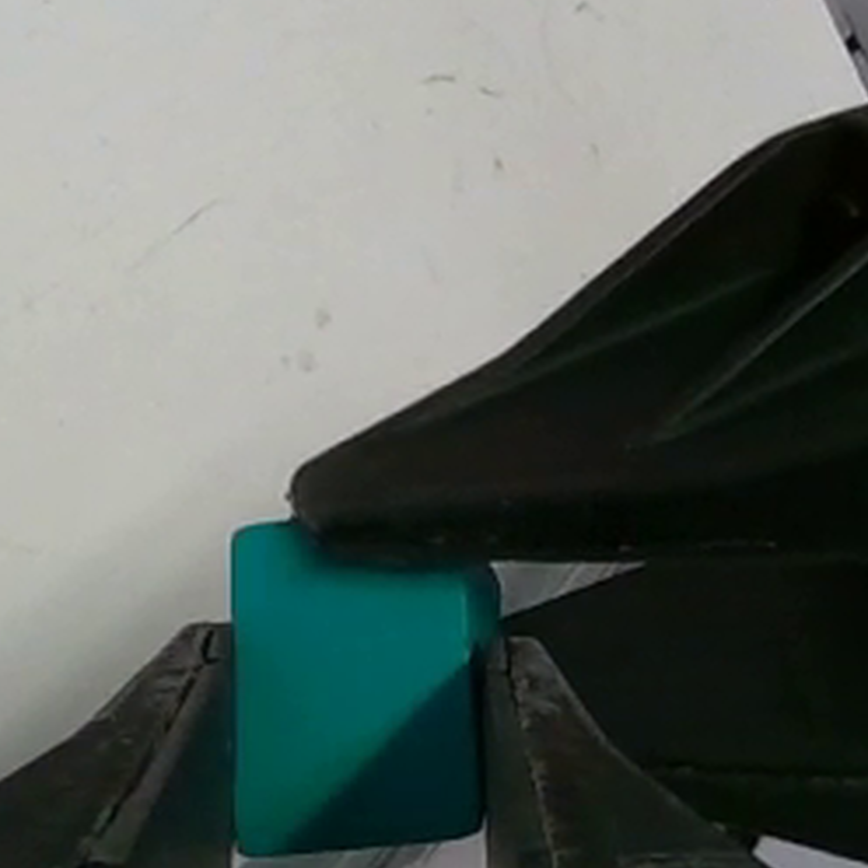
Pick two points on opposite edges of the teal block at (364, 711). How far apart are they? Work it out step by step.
Actual span ~ 2.9 cm
Endpoints: (364, 568), (364, 845)
Span in the image = 845 - 568 = 277 px
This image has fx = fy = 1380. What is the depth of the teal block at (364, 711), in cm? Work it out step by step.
Depth = focal length * actual span / span in the image = 1380 * 2.9 / 277 = 14.4 cm
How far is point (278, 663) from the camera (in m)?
0.146
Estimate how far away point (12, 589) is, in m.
0.369
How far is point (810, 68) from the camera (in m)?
0.615
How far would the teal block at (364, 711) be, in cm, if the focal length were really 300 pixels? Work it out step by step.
Depth = focal length * actual span / span in the image = 300 * 2.9 / 277 = 3.1 cm
